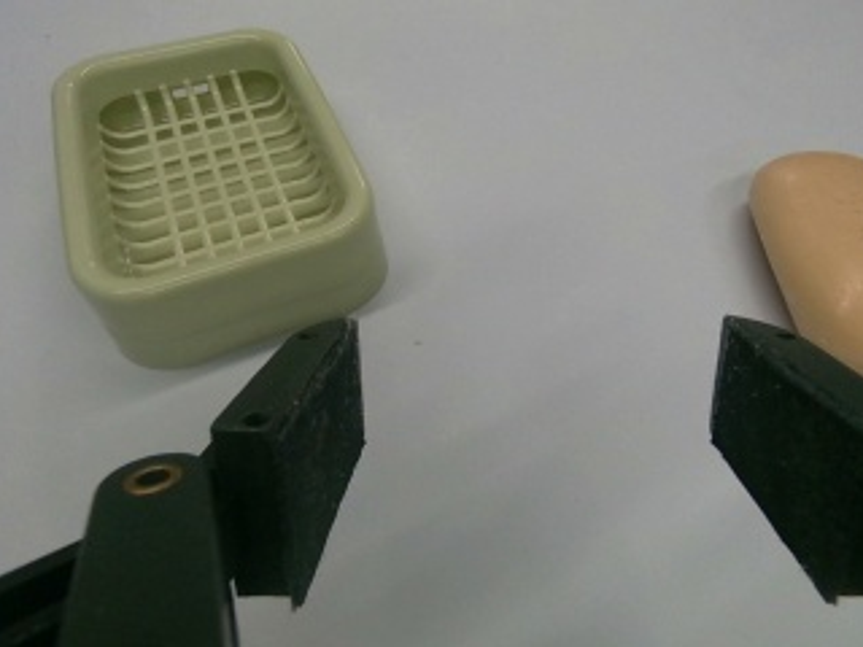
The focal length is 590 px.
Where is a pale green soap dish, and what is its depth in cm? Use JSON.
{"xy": [192, 122], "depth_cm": 21.7}
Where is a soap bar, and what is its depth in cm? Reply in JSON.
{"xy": [861, 257], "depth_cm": 17.6}
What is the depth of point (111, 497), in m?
0.063
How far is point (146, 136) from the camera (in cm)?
21.2
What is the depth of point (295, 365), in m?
0.084
